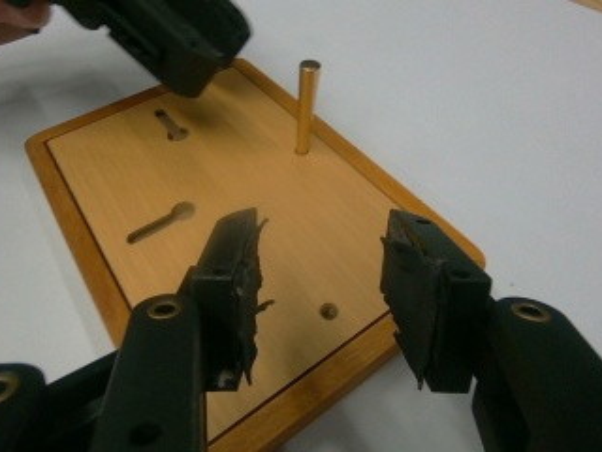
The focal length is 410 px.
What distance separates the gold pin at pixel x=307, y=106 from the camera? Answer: It's about 160 millimeters away.
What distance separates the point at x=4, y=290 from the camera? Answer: It's about 158 millimeters away.
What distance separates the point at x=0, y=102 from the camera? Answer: It's about 236 millimeters away.
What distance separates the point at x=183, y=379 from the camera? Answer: It's about 53 millimeters away.
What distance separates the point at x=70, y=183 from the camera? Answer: It's about 167 millimeters away.
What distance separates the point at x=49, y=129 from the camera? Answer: It's about 188 millimeters away.
